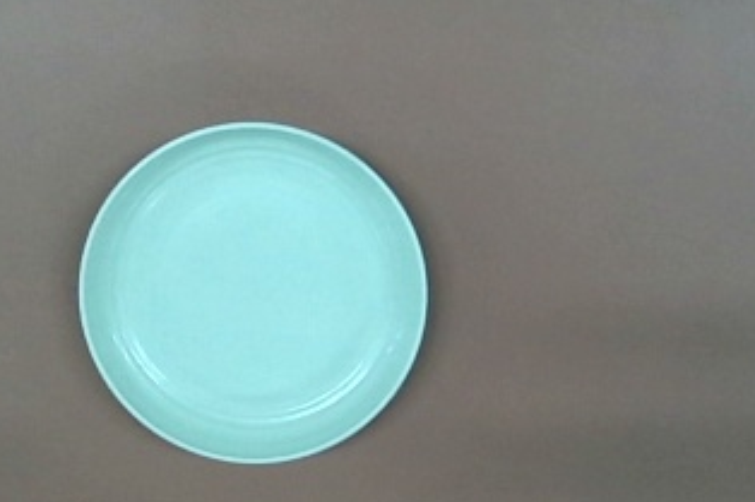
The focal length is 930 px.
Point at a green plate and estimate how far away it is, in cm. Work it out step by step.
Location: (256, 291)
Opposite edges: (78, 294), (429, 294)
Size in the image = 429 - 78 = 351 px
Actual size ≈ 20.1 cm
Depth = focal length · actual size / size in the image = 930 · 20.1 / 351 = 53.3 cm
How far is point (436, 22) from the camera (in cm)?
52.9
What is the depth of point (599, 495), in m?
0.574
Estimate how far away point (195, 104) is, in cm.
53.9
